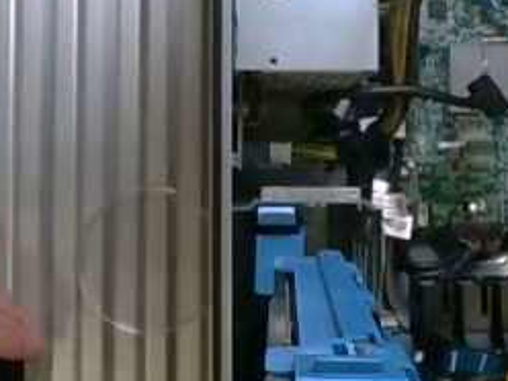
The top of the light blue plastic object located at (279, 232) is 16.5 centimeters above the tabletop.
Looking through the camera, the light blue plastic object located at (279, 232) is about 35.8 centimeters away.
